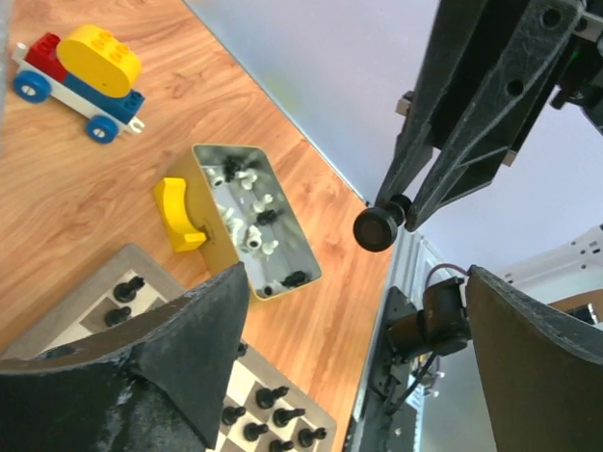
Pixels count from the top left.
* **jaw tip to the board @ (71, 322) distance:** 27 cm.
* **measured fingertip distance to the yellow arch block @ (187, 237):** 32 cm.
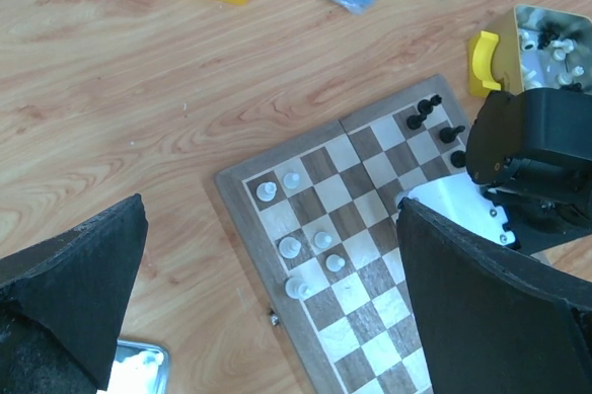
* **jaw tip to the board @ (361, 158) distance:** 32 cm.
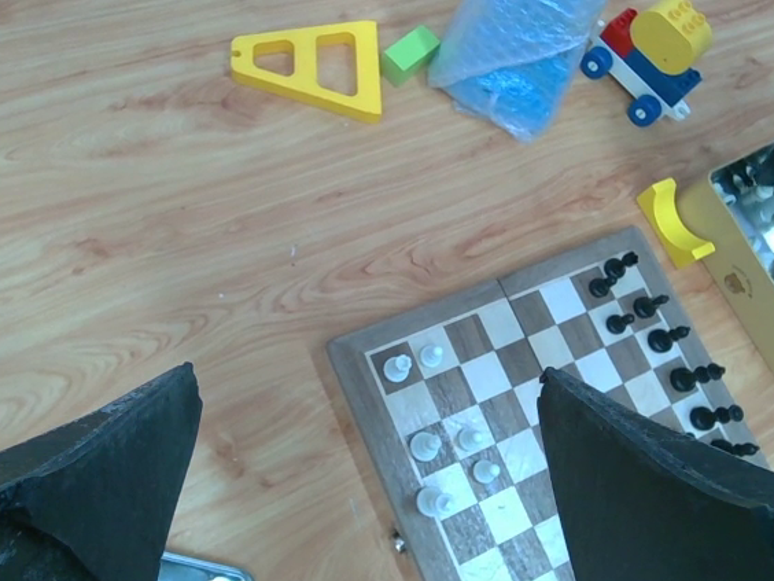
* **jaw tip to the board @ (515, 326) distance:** 32 cm.
